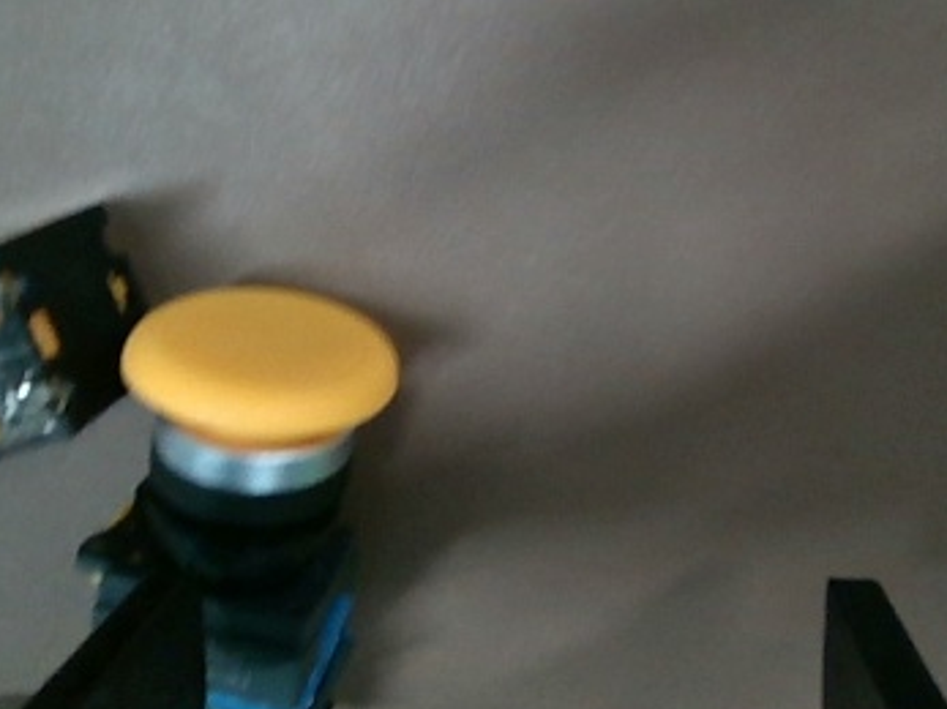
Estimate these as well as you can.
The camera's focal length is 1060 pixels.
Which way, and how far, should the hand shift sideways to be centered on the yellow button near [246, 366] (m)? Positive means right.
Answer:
-0.038
